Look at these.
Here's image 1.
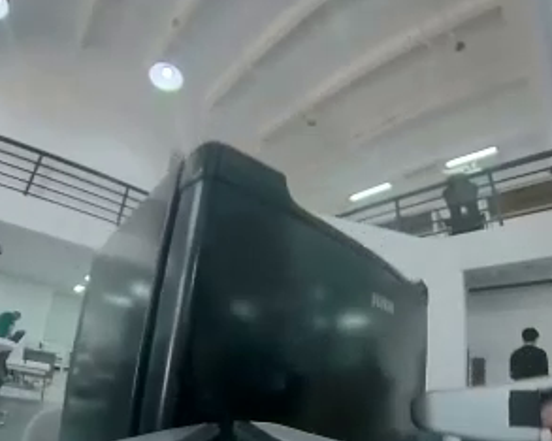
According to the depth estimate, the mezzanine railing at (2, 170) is 3.14 m from the camera.
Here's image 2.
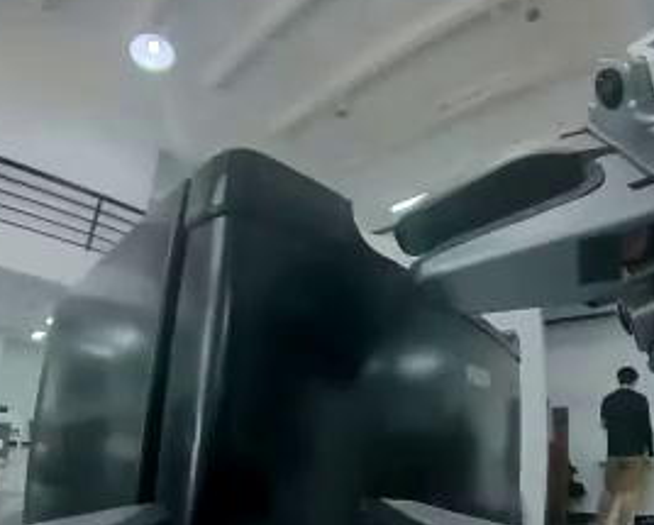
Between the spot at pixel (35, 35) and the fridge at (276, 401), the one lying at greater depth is the spot at pixel (35, 35).
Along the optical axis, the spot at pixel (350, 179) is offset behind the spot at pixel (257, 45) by 2.49 m.
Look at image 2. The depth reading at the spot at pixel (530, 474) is 1.79 m.
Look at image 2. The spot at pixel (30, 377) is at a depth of 5.18 m.
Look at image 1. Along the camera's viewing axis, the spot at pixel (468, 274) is 3.55 m out.
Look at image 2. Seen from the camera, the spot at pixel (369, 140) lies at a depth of 6.82 m.
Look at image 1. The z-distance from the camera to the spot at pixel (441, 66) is 4.97 m.
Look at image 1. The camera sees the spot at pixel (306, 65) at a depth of 5.45 m.
